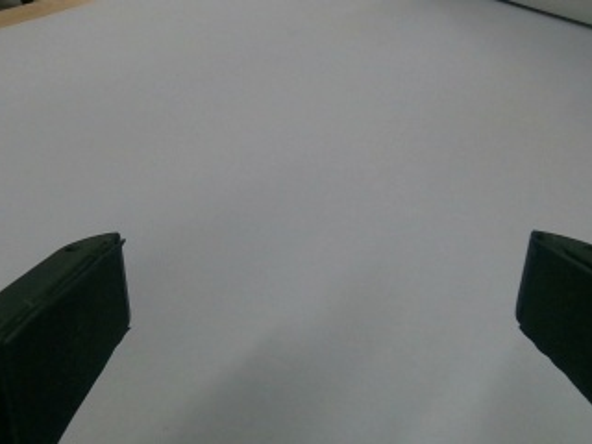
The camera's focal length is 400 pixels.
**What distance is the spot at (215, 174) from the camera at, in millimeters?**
The spot at (215, 174) sits about 201 millimeters away.

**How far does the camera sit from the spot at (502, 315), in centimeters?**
The depth is 15.8 centimeters.

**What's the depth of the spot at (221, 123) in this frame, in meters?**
Its depth is about 0.230 meters.

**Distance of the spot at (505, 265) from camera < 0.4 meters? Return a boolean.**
true

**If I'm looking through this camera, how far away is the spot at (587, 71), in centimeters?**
It's 28.9 centimeters away.

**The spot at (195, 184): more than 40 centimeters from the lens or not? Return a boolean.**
false

